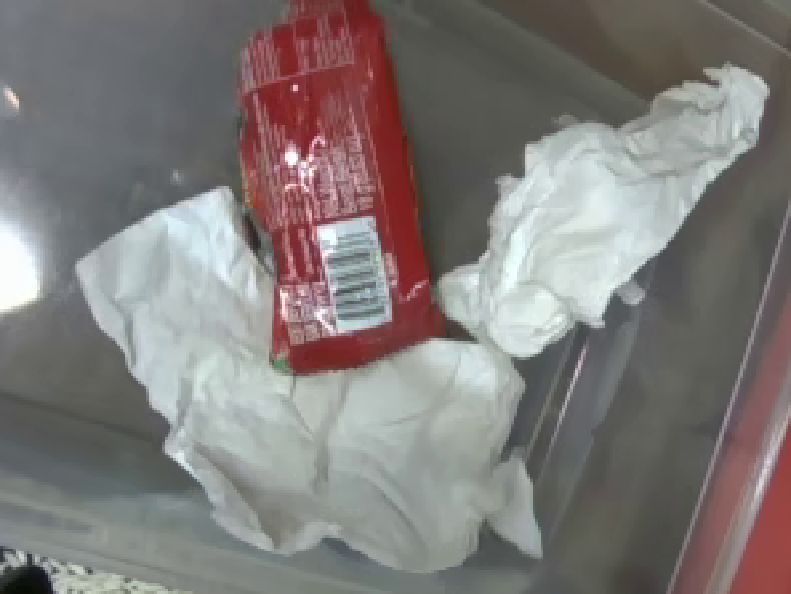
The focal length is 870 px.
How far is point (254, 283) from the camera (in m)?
0.248
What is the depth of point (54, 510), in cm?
18.9
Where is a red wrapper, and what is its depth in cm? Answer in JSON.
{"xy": [323, 147], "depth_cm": 24.9}
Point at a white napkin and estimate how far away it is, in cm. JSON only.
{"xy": [347, 454], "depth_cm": 26.0}
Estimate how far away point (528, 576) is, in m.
0.281
